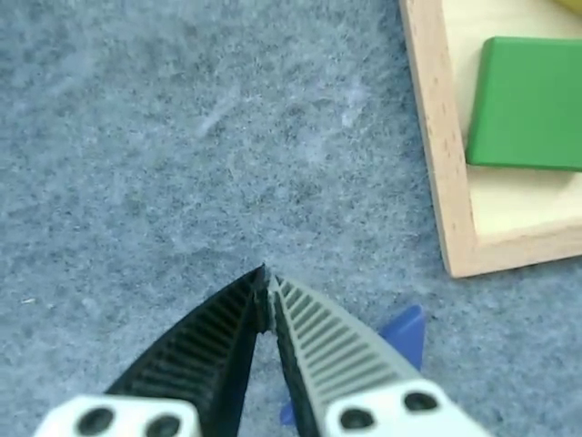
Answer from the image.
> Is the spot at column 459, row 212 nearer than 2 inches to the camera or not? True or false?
False.
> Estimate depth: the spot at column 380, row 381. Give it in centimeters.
8 centimeters.
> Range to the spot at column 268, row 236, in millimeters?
140 millimeters.
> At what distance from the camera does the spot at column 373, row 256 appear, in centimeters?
14 centimeters.
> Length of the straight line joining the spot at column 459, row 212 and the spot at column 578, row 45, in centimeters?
5 centimeters.
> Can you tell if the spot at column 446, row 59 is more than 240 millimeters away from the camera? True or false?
False.
